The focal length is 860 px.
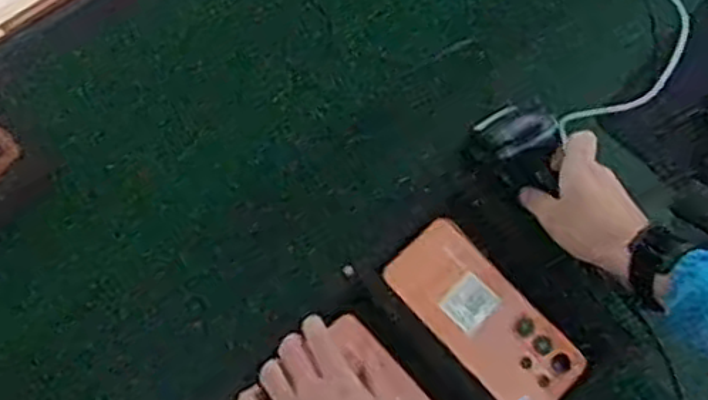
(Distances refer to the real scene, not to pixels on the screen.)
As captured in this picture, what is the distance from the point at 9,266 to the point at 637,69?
1.801 ft

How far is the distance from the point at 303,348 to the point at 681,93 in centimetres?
42.2

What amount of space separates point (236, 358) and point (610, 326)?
317mm

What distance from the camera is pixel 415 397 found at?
27.82 inches

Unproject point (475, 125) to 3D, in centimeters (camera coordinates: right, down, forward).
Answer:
(10.5, -6.5, 74.2)

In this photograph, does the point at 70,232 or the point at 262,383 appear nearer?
the point at 262,383

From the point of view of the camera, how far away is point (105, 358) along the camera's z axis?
76.2 cm

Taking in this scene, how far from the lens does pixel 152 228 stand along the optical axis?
76.8cm

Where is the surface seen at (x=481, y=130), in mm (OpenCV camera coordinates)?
(110, -61, 742)

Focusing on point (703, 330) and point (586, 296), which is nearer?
point (703, 330)

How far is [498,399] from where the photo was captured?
0.71 metres

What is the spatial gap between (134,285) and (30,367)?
0.351 feet

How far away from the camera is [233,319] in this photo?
30.25 inches

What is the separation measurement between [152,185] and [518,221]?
1.053 ft

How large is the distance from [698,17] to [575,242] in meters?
0.30

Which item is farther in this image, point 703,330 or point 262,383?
point 262,383

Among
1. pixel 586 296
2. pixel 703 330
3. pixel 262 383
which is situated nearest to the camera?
pixel 703 330

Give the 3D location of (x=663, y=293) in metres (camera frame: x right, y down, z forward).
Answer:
(0.209, 0.062, 0.594)

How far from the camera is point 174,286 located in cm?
76.9

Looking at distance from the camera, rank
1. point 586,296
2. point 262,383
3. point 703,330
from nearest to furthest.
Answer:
point 703,330 < point 262,383 < point 586,296

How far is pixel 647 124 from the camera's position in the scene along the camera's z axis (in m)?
0.78

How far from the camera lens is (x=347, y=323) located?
710 millimetres

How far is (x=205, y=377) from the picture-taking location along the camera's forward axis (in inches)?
30.16
